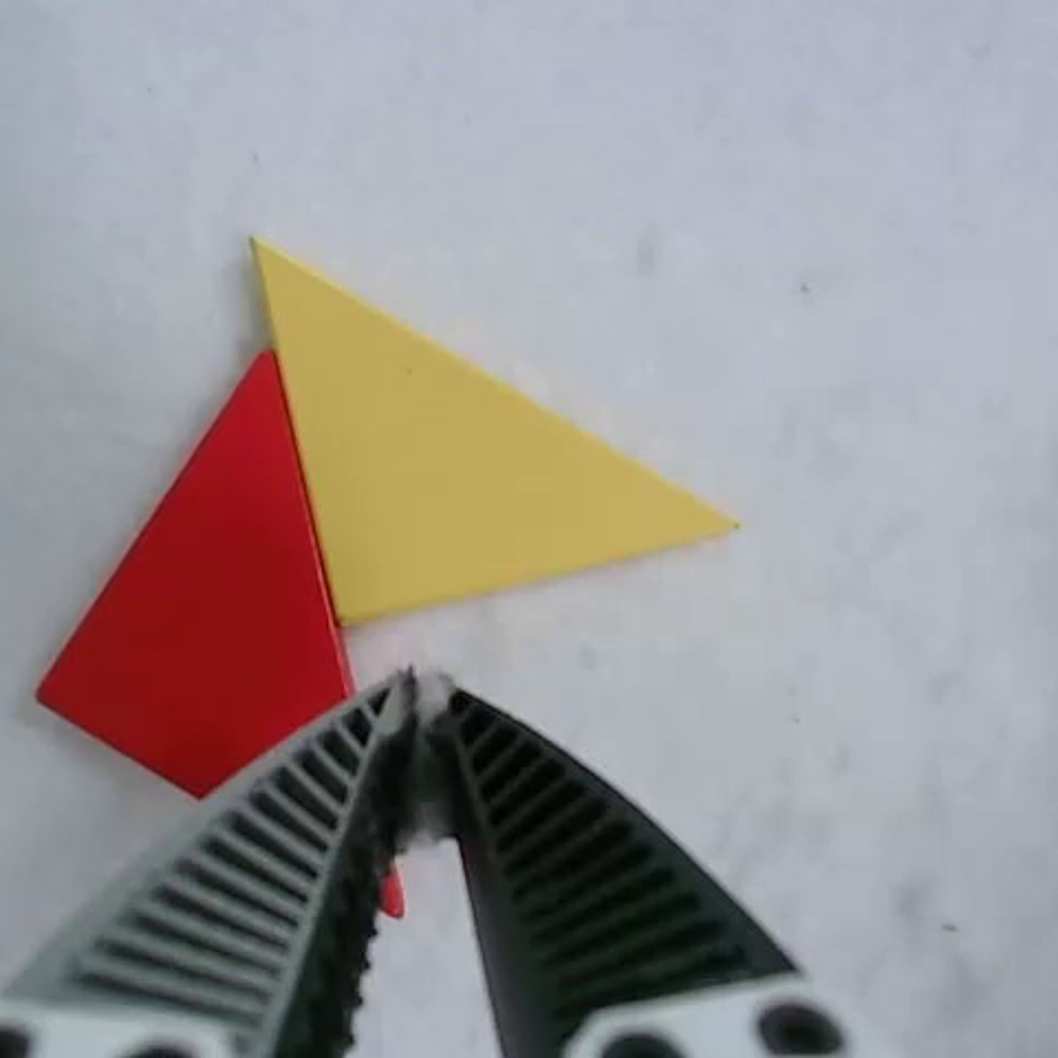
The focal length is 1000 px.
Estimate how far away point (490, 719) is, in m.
0.120
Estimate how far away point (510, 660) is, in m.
0.159
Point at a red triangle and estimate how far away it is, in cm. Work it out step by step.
Location: (208, 598)
Edges: (148, 522), (342, 652)
Size in the image = sqrt((342 - 148)^2 + (652 - 522)^2) = 234 px
Physical size ≈ 3.7 cm
Distance from the camera = focal length * physical size / size in the image = 1000 * 3.7 / 234 = 15.8 cm
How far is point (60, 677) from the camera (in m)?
0.159
